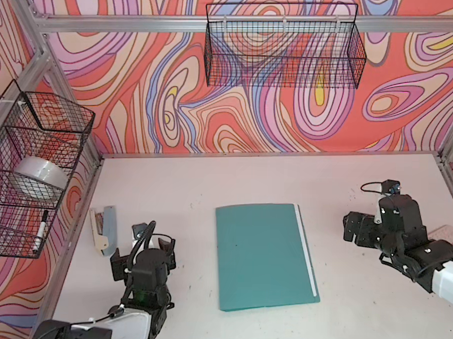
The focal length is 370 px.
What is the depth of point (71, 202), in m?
1.113
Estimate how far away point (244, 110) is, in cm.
115.3
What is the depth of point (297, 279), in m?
0.939
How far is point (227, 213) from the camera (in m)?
1.088
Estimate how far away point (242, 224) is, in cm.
105.3
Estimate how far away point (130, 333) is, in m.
0.591
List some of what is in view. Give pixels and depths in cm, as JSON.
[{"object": "teal folder", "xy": [265, 258], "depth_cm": 97.9}, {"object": "white tape roll", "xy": [49, 171], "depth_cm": 77.2}]
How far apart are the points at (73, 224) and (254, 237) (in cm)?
55.5
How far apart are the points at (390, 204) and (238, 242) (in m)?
0.473
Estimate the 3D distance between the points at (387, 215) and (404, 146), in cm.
71.1
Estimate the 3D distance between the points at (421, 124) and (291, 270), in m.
0.676
